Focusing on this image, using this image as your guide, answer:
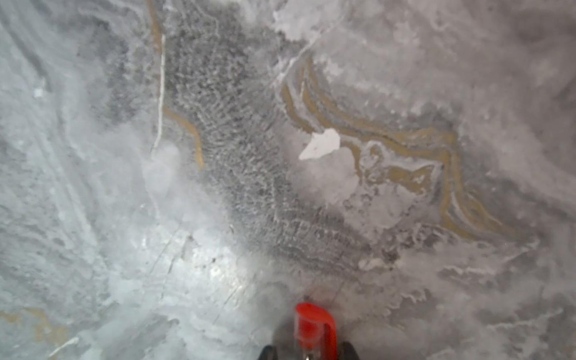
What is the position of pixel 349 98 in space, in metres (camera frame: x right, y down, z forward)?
(0.018, -0.022, 0.081)

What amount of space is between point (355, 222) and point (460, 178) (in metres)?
0.033

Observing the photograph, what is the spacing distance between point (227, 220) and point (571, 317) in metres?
0.113

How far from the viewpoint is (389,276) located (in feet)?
0.281

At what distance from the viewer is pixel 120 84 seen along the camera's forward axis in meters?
0.090

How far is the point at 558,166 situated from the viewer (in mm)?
75

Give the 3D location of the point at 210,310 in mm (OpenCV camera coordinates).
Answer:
(-26, 43, 96)

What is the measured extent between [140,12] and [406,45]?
7.6 centimetres

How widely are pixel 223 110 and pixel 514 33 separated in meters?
0.082

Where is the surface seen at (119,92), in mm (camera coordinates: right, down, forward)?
(-50, -24, 90)

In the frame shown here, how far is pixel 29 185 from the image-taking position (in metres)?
0.098

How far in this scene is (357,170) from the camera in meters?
0.083

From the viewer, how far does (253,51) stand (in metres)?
0.083

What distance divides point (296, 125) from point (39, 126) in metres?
0.082

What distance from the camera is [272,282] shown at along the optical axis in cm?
9.1

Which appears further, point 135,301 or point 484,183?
point 135,301

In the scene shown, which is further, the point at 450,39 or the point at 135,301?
the point at 135,301

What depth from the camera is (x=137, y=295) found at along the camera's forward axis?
0.323 feet

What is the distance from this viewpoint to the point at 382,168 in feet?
0.269

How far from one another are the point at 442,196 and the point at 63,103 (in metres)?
0.119
